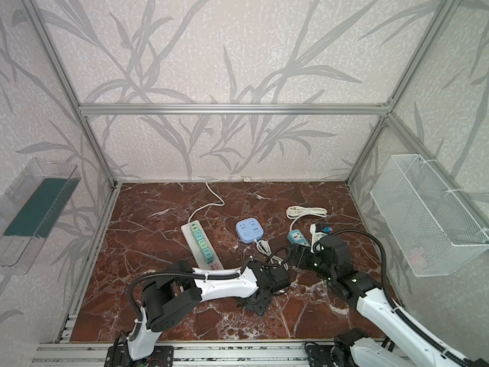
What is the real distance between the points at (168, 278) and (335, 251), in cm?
40.6
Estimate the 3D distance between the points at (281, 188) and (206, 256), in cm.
55.0
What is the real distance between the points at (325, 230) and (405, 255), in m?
0.272
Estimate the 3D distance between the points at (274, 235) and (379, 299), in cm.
53.4
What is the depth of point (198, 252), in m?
0.967
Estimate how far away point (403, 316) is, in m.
0.497
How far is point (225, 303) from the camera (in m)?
0.872
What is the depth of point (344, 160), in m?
1.205
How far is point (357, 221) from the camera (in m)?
1.108
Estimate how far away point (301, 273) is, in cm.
94.2
